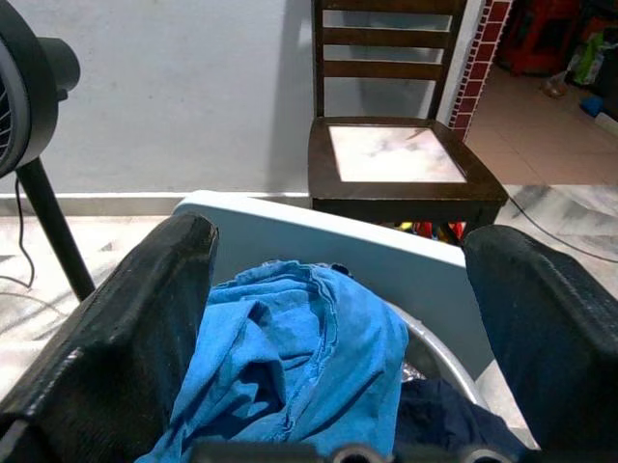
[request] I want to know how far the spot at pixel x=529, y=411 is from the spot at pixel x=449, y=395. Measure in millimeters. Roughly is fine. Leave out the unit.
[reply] 255
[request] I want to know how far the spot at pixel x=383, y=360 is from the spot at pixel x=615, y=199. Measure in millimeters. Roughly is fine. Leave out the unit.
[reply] 1770
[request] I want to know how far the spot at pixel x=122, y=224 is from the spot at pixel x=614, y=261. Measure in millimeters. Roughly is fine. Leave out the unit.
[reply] 1673
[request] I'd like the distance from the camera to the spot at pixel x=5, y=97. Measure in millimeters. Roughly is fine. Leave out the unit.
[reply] 435
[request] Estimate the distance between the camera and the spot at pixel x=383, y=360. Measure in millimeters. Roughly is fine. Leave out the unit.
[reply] 285
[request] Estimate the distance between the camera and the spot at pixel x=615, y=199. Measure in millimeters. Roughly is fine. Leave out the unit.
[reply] 1579
